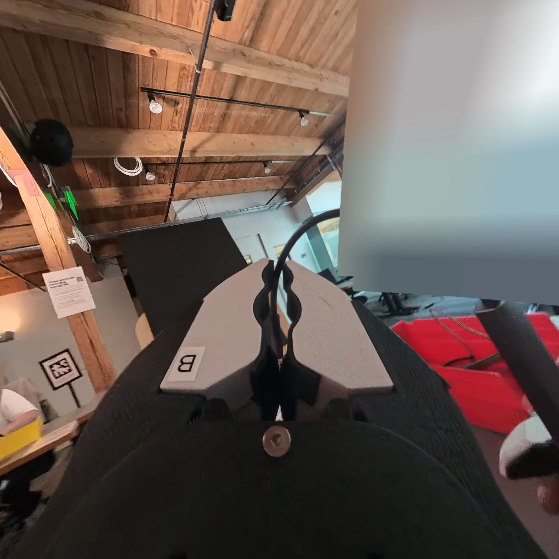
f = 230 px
the camera and the surface at column 22, row 324 less than 10m apart?
A: No B: Yes

B

The surface at column 44, row 63 is how far from the surface at column 28, row 247?
A: 4.44m B: 12.96m C: 2.60m D: 7.59m

C

which one closer to camera, the surface at column 190, row 141 or the surface at column 56, row 251?
A: the surface at column 56, row 251 B: the surface at column 190, row 141

A

